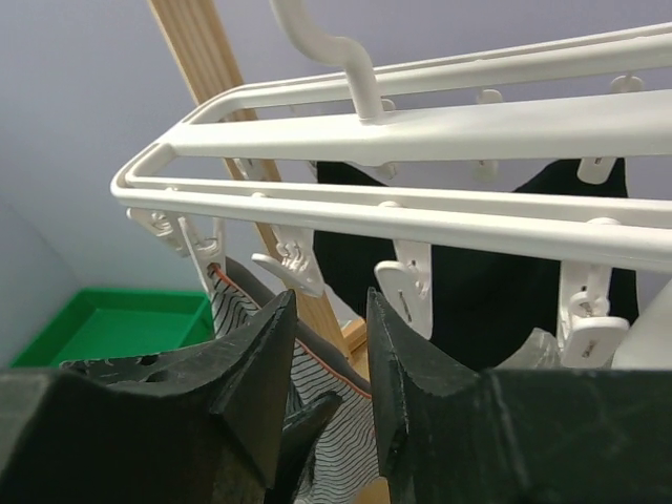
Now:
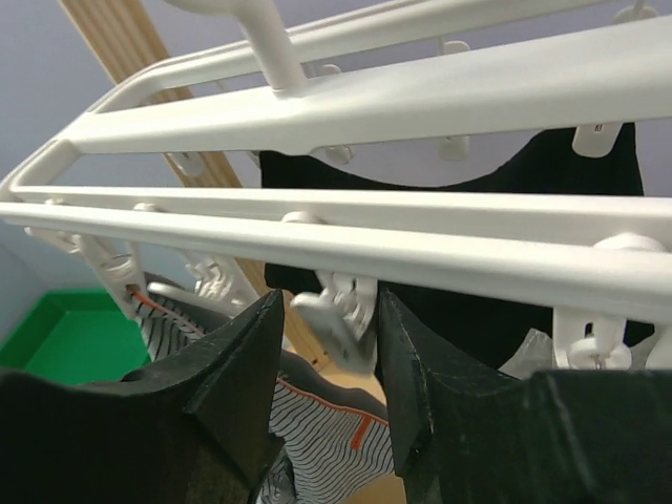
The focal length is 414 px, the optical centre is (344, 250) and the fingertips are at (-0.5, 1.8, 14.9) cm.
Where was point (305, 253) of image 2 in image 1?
[394, 226]
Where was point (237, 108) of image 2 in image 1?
[326, 130]
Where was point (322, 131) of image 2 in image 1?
[396, 151]
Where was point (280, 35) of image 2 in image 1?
[371, 79]
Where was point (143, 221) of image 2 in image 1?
[258, 204]
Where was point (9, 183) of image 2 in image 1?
[125, 174]
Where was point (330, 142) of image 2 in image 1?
[400, 158]
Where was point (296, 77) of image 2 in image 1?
[378, 110]
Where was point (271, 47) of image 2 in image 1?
[363, 88]
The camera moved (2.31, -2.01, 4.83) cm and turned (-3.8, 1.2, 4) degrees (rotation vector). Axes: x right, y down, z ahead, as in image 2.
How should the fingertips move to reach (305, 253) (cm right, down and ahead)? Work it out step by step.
In image 1: (394, 226)
Lens distortion: small
With the camera's turn undone = (394, 226) rotated by (3.8, -1.2, -4) degrees = (383, 195)
Disparity in x = 383 − 305 = 78 px
Pixels from centre = 383 − 344 = 39 px
Depth = (focal length × move right − pixels from centre × move ahead) / disparity = (414 × 2.31 − 39 × 4.83) / 78 = (956.34 − 188.37) / 78 = 767.97 / 78 = 9.8 cm
Right of the camera = (x − centre x) × depth / focal length = (305 − 344) × 9.8 / 414 = -0.9 cm
Down from the camera = (y − centre y) × depth / focal length = (253 − 250) × 9.8 / 414 = 0.1 cm
From the fingertips = (right, down, depth) − fingertips = (-0.9, 0.1, 9.8) − (-0.5, 1.8, 14.9) = (-0.4, -1.7, -5.1) cm
Would closing now pinch that exact spot? no
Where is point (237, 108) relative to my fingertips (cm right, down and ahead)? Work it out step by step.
In image 1: (326, 130)
Lens distortion: small
With the camera's turn undone = (326, 130) rotated by (3.8, -1.2, -4) degrees = (307, 101)
Disparity in x = 307 − 237 = 70 px
Pixels from centre = 307 − 344 = -37 px
Depth = (focal length × move right − pixels from centre × move ahead) / disparity = (414 × 2.31 − (-37) × 4.83) / 70 = (956.34 − (-178.71)) / 70 = 1135.05 / 70 = 16.2 cm
Right of the camera = (x − centre x) × depth / focal length = (237 − 344) × 16.2 / 414 = -4.2 cm
Down from the camera = (y − centre y) × depth / focal length = (108 − 250) × 16.2 / 414 = -5.6 cm
From the fingertips = (right, down, depth) − fingertips = (-4.2, -5.6, 16.2) − (-0.5, 1.8, 14.9) = (-3.7, -7.4, 1.3) cm
Would closing now pinch that exact spot? no
